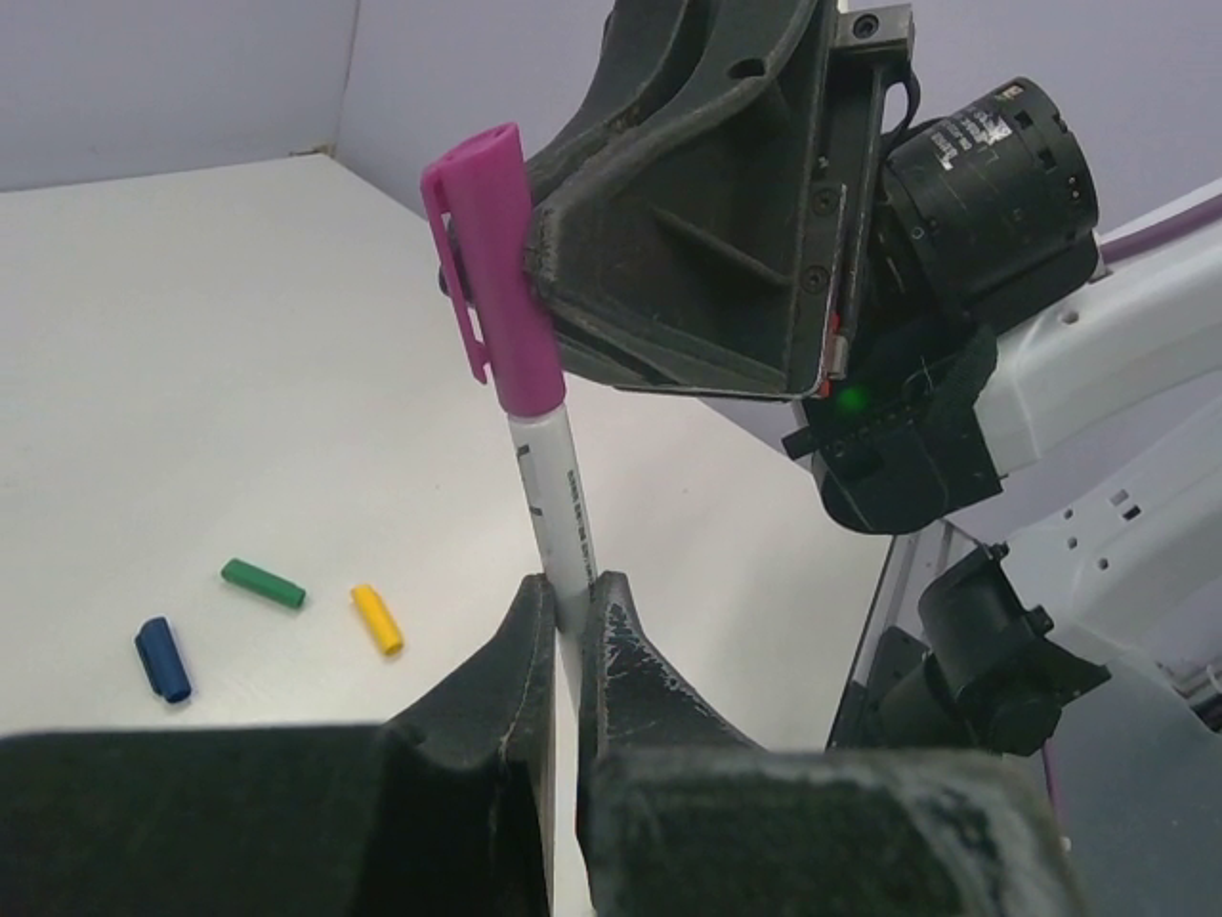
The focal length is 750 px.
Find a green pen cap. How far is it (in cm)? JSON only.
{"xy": [262, 583], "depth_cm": 38.4}
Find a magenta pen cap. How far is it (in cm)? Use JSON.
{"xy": [491, 268], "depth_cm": 10.7}
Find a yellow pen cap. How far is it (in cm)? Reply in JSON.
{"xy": [377, 618], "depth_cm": 39.5}
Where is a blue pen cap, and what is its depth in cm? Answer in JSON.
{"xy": [163, 658], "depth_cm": 33.5}
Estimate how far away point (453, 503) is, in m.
0.49
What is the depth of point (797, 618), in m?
0.54
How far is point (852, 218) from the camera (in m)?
0.18
